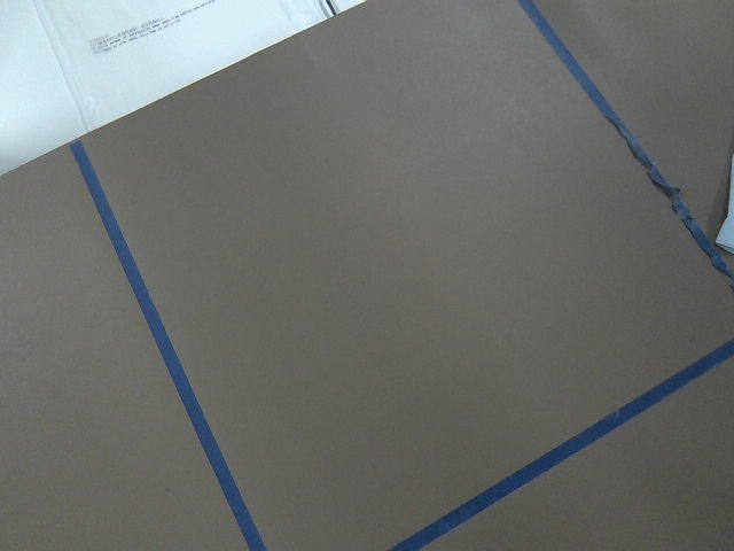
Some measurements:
**Question:** Can you tell how far pixel (664, 37) is from the camera? Reply in plain English.
**Answer:** 0.464 m, roughly.

**Question:** How far from the camera would you say pixel (101, 450) is? Reply in plain English.
**Answer:** Somewhere near 0.384 m.

**Question:** If you stretched a string from pixel (83, 443) straight to pixel (664, 37), how long would it be? Reply in plain English.
**Answer:** Close to 0.577 m.

**Question:** I'd like to know which is nearer the camera: pixel (189, 423) or pixel (554, 69). Reply in plain English.
**Answer:** Looks like pixel (189, 423).

**Question:** Estimate the camera's range to pixel (653, 189). Reply in plain English.
**Answer:** It's roughly 0.429 m from the lens.

**Question:** How far away from the viewer does pixel (572, 284) sit? Reply in plain English.
**Answer:** Roughly 0.411 m.

